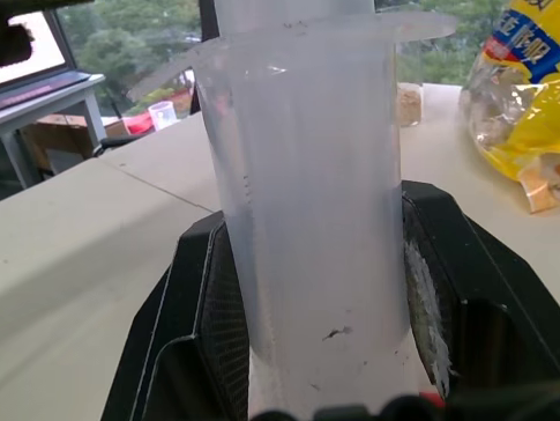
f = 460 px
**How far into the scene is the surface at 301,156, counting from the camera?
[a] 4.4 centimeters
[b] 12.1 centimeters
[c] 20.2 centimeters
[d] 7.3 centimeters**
[d]

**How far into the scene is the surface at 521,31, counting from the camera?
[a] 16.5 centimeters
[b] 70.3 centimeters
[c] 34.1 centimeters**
[c]

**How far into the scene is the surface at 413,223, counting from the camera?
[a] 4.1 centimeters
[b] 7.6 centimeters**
[b]

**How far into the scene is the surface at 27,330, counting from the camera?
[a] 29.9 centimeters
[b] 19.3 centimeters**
[a]

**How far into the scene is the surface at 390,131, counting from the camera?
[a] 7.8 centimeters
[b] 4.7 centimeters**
[a]

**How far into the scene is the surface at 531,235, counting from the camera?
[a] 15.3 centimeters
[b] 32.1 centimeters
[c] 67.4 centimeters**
[b]

